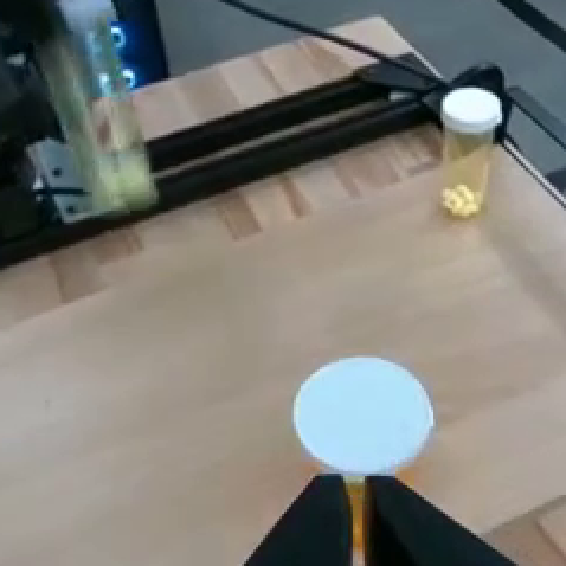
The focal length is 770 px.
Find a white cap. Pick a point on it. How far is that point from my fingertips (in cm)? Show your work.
Where the fingertips would meet: at (369, 515), depth ~ 10.9 cm
White cap: at (361, 401), depth ~ 25.4 cm
Ahead = object depth - fingertip depth = 25.4 - 10.9 = 14.5 cm
Right of the fingertips ~ 1.1 cm
Down from the fingertips ~ -1.3 cm
Total distance = sqrt(ahead**2 + right**2 + down**2) = sqrt(14.5**2 + 1.1**2 + (-1.3)**2) = 14.6 cm
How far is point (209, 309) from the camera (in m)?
0.373
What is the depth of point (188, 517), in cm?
30.7
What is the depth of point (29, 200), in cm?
59.1
